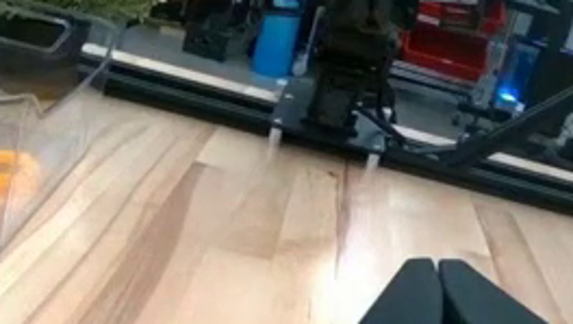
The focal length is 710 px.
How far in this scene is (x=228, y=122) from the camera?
772mm

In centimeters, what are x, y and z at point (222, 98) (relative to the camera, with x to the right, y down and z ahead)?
(-7.0, -7.1, 81.5)

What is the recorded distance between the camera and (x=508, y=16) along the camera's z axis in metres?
4.053

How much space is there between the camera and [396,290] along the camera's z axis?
9.2cm

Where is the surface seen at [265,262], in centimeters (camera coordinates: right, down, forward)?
(-1.3, 7.2, 50.8)

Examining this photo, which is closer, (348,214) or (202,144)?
(348,214)

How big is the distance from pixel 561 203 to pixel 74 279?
540 millimetres

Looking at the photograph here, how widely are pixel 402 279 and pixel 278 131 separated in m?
0.659

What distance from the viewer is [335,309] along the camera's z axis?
46.8 centimetres

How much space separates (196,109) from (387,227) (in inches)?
10.57

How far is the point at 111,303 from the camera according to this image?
42.1 cm

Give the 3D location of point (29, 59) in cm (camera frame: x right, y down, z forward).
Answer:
(-23.2, -9.3, 67.6)

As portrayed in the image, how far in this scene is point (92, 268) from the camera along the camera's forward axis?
45.1cm

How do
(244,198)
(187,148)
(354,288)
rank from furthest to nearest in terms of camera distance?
(187,148)
(244,198)
(354,288)

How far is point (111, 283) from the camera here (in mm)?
441

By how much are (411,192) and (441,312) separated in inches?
24.91

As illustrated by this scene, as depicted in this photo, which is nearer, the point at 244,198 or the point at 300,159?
the point at 244,198

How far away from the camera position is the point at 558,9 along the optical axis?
382.6 centimetres

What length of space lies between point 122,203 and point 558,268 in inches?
14.99

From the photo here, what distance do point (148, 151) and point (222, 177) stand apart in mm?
74

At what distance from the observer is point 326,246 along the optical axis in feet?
1.812

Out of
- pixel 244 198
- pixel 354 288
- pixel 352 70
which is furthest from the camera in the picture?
pixel 352 70

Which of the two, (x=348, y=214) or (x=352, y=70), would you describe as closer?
(x=348, y=214)
